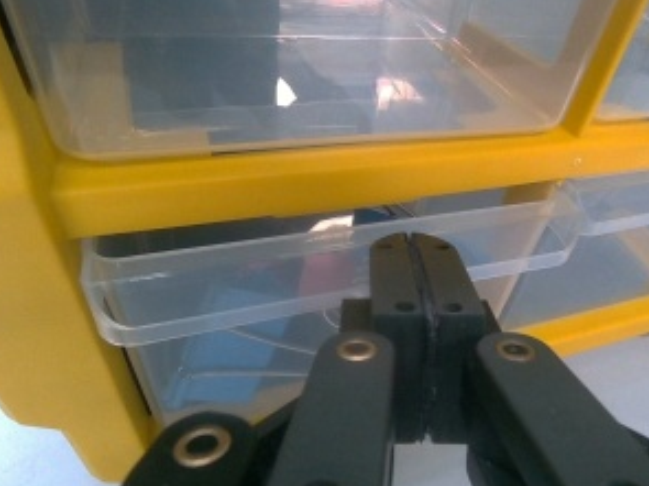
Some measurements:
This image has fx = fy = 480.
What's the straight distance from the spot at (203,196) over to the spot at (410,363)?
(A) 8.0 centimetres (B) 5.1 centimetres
(B) 5.1 centimetres
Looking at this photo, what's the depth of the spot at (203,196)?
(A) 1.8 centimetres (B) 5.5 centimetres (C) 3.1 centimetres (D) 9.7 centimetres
(D) 9.7 centimetres
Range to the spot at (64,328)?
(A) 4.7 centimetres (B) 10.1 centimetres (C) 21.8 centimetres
(B) 10.1 centimetres
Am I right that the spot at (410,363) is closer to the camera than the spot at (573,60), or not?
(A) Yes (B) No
(A) Yes
